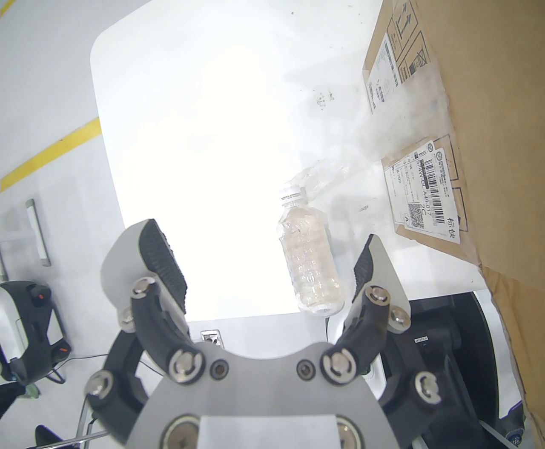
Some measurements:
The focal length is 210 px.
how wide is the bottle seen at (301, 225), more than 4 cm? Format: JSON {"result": true}
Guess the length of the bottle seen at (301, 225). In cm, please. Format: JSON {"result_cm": 18}
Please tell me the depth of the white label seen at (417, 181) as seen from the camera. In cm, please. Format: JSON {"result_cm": 19}
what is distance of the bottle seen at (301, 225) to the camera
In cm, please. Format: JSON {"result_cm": 28}
